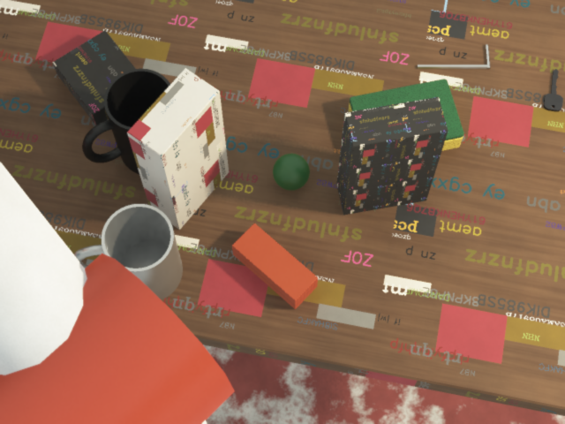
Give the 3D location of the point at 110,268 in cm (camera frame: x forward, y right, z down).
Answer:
(57.0, -9.2, 3.1)

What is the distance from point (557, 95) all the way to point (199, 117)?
0.44 meters

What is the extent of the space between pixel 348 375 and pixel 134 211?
3.398 ft

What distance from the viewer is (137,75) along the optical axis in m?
1.09

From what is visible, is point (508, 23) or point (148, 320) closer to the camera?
point (148, 320)

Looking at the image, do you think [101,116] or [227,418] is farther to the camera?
[227,418]

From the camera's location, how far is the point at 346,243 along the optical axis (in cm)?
113.0

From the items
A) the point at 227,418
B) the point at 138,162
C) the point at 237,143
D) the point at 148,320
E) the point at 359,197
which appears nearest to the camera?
the point at 148,320

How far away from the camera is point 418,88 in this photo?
3.826ft

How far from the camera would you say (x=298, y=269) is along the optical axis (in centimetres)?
108.8

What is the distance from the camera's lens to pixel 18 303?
0.54 meters

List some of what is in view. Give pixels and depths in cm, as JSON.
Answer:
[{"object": "ball", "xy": [290, 171], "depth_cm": 112.1}, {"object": "block", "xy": [274, 266], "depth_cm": 108.9}]

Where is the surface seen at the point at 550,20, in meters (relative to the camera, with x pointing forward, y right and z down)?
(1.237, 0.312, -0.223)

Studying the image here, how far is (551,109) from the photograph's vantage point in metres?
1.19

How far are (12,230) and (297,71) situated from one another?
699mm

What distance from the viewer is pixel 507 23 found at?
4.053ft

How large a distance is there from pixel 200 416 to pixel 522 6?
0.82 metres

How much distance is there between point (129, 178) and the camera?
3.805 feet
